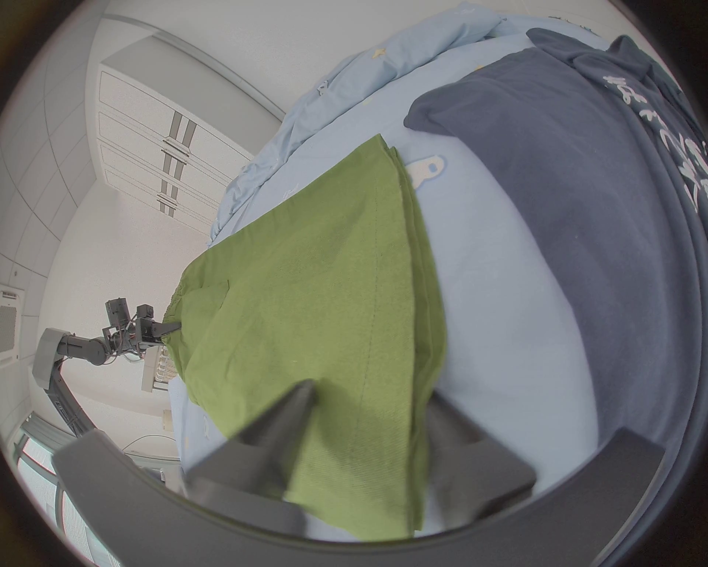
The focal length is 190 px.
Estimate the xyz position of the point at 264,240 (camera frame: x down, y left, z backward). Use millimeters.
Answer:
(-56, 116, -234)

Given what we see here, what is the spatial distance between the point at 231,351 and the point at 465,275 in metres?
0.185

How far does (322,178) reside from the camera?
0.561 feet

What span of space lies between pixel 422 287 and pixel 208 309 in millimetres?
325

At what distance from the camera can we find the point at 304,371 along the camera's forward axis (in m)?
0.102

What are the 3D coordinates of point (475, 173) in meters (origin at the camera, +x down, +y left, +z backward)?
(-0.067, -0.075, -0.094)

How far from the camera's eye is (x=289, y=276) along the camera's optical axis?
0.488 feet

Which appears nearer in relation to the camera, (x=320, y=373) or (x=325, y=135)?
(x=320, y=373)

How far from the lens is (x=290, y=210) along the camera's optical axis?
0.205 metres

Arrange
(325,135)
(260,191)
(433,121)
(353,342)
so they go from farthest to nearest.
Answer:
1. (260,191)
2. (325,135)
3. (433,121)
4. (353,342)

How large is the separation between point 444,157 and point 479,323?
4.53 inches

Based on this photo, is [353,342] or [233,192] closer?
[353,342]

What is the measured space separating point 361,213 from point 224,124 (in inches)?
55.78

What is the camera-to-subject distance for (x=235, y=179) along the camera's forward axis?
75.4cm

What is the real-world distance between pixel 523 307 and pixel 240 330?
200mm

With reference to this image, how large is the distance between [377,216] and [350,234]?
22 millimetres

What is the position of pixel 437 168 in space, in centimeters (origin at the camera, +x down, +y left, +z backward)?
(-8.0, -5.8, -11.4)

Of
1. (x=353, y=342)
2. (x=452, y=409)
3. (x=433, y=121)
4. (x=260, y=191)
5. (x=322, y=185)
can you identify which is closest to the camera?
(x=452, y=409)

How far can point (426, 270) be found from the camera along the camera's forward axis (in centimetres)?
9.2

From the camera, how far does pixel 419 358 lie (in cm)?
7.4

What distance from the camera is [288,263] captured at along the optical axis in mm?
155

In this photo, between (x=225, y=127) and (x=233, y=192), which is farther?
(x=225, y=127)

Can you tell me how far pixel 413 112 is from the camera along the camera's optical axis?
0.442 ft
